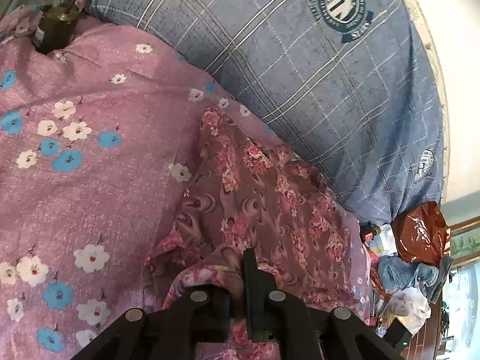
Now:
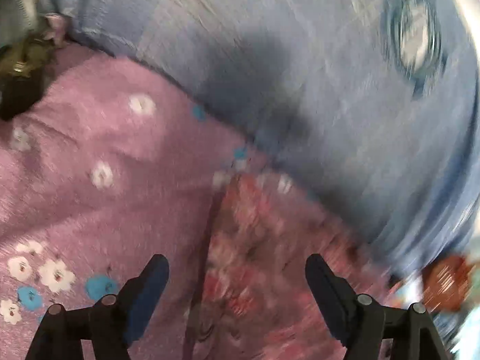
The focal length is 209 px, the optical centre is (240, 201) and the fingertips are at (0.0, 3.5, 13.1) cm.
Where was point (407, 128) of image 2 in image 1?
[341, 67]
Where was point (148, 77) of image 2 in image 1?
[145, 35]
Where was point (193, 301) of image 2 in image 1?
[176, 160]
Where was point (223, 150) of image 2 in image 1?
[198, 81]
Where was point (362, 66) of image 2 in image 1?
[296, 21]
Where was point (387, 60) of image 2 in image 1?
[316, 16]
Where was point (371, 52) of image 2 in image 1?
[302, 11]
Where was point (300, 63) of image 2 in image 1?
[249, 21]
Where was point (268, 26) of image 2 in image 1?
out of view
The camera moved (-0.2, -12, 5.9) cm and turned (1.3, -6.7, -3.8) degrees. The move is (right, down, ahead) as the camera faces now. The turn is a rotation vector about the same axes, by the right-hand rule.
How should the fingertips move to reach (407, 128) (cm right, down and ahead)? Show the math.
In image 1: (341, 67)
Lens distortion: too large to triangulate
Depth ~ 19.0 cm
Right of the camera ~ 21.2 cm
Down from the camera ~ -9.4 cm
Offset = (right, down, depth) - fingertips = (21.2, -9.4, 19.0) - (0.0, 3.5, 13.1) = (21.2, -12.9, 5.9) cm
Between the fingers? no
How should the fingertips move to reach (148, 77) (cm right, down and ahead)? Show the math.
In image 1: (145, 35)
Lens distortion: too large to triangulate
Depth ~ 16.4 cm
Right of the camera ~ -9.1 cm
Down from the camera ~ -12.2 cm
Offset = (right, down, depth) - fingertips = (-9.1, -12.2, 16.4) - (0.0, 3.5, 13.1) = (-9.1, -15.7, 3.3) cm
Between the fingers? no
